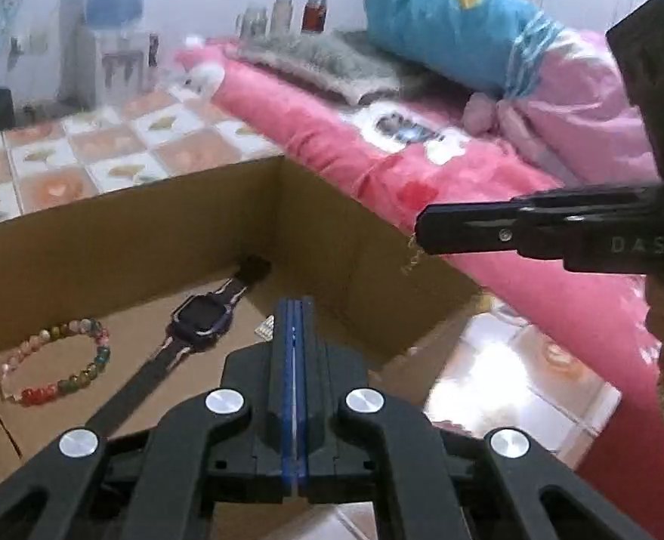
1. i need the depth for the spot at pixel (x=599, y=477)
39.8 centimeters
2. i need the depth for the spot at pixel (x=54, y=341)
32.1 centimeters
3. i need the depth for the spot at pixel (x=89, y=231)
30.9 centimeters
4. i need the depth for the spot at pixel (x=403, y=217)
54.1 centimeters
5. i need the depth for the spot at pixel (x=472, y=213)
19.0 centimeters
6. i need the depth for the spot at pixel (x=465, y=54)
81.1 centimeters
